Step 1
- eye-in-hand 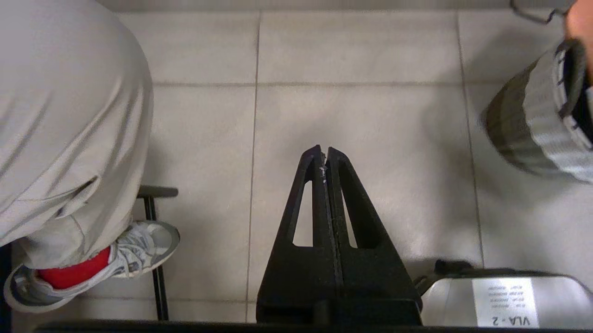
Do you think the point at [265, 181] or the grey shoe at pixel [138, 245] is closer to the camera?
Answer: grey shoe at pixel [138, 245]
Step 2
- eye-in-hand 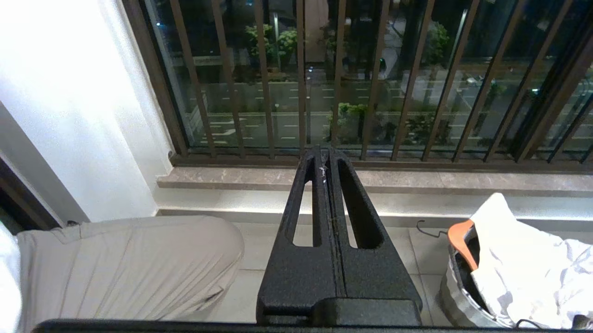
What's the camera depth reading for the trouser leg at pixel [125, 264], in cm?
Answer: 50.2
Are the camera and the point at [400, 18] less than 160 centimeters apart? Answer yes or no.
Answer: yes
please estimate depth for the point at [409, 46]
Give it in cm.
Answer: 96.3
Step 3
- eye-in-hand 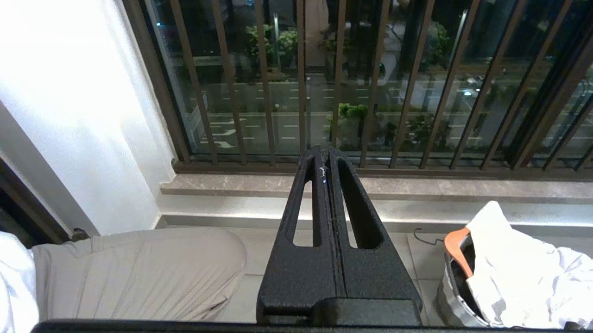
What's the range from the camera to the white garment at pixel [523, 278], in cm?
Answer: 87.8
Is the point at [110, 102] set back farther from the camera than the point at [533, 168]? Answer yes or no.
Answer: no
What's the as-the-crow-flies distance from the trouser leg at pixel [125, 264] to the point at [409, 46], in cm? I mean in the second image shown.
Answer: 96.7
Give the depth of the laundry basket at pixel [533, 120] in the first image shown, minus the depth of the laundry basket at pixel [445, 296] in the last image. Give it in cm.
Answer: -39.9
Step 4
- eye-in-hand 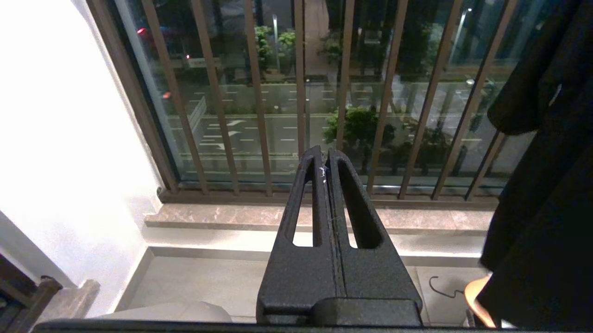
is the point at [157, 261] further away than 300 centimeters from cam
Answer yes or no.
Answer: no
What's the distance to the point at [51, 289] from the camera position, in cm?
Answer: 93.2
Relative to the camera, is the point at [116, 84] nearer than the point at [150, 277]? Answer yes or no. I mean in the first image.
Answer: yes
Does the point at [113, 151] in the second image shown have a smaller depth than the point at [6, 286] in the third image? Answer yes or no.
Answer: no
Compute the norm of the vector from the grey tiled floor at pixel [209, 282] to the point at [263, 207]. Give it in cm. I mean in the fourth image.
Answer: 40.0
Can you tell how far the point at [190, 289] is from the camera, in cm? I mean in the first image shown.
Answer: 75.5
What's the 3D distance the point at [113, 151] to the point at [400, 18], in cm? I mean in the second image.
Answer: 107.9
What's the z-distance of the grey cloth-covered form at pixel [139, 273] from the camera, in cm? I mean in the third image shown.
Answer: 53.6
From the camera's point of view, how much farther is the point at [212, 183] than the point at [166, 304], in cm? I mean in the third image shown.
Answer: 73.9
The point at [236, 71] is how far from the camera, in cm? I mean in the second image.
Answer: 106.0
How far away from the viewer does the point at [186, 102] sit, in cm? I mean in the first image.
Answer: 85.2
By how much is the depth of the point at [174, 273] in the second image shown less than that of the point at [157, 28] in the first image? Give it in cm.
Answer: 35.5
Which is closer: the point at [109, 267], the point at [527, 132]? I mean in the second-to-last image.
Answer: point at [109, 267]
